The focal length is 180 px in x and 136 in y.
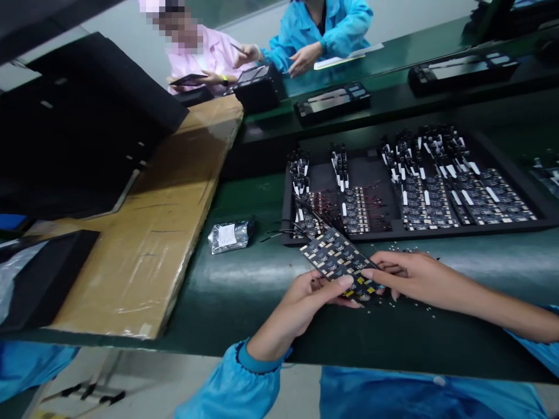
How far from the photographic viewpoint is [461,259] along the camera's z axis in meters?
0.242

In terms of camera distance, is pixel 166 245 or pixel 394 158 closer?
pixel 394 158

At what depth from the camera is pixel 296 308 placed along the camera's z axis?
0.238m

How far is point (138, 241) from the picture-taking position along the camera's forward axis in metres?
0.574

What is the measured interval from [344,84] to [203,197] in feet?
2.353

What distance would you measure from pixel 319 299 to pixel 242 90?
914mm

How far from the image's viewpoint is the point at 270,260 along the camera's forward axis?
388 millimetres

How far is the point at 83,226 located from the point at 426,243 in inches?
37.85

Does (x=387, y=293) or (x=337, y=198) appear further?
(x=337, y=198)

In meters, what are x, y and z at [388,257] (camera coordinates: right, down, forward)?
(0.152, 0.089, 0.232)

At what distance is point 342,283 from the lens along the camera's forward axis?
0.238 metres

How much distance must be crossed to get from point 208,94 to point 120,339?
1.282m

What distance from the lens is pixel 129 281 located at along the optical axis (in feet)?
1.667

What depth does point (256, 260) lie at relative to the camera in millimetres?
403

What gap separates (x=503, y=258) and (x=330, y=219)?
27.9cm

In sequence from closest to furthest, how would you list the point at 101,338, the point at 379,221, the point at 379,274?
the point at 379,274 → the point at 379,221 → the point at 101,338

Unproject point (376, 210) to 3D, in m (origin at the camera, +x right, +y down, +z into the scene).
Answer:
(0.189, 0.002, 0.327)

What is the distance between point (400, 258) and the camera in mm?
214

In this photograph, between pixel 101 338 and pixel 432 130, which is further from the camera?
pixel 101 338

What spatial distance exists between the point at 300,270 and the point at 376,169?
1.093 ft

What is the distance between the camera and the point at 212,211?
55.1 cm

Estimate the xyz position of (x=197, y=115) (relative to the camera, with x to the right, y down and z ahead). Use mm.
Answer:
(-387, -608, 969)

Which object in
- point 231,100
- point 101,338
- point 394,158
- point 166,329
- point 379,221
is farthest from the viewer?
point 231,100
